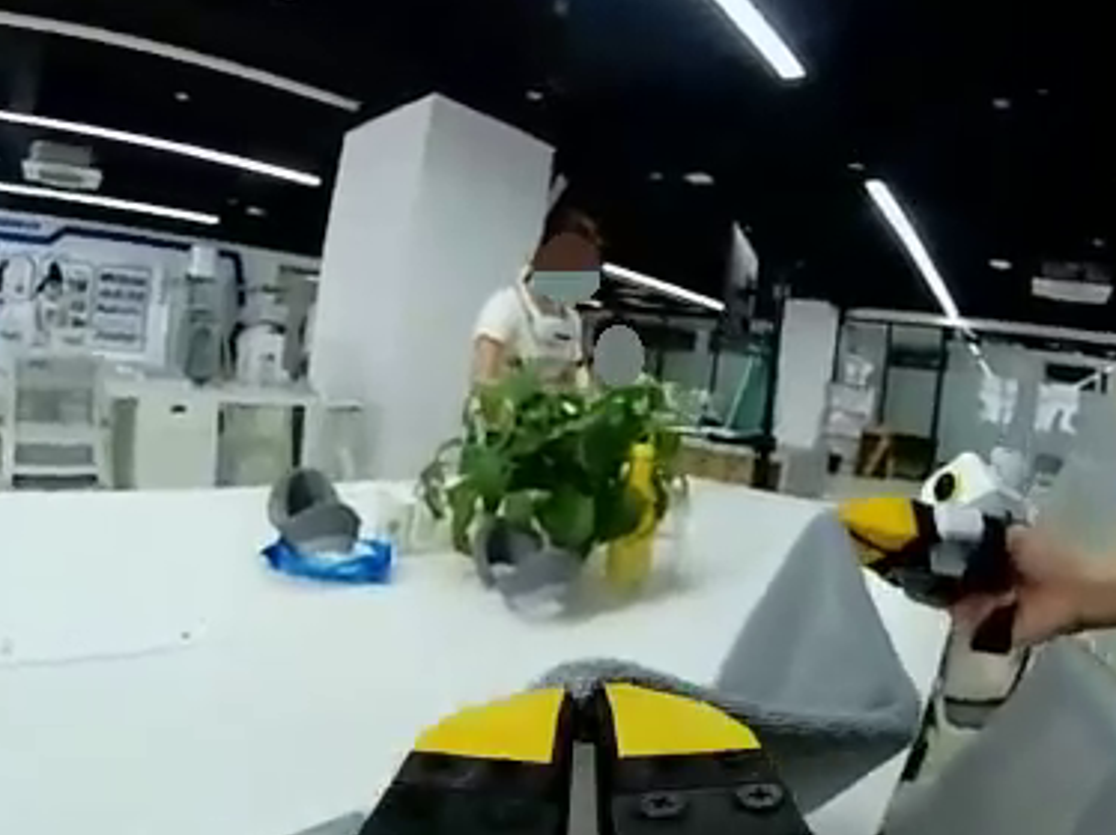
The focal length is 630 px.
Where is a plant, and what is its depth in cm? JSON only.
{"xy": [541, 457], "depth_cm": 84.4}
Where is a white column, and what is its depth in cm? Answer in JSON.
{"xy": [440, 195], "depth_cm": 347.9}
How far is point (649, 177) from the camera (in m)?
4.50
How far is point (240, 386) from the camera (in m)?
3.06
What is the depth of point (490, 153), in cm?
372.8
